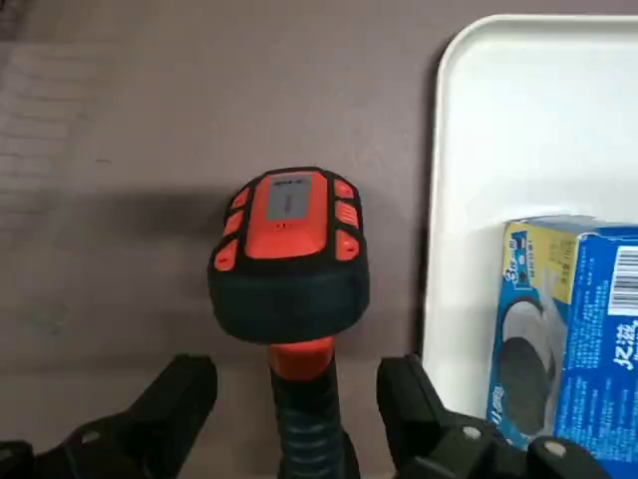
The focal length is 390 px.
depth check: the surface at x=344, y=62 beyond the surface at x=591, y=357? yes
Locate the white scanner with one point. can't see any white scanner
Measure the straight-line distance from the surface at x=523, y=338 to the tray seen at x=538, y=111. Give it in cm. 13.0
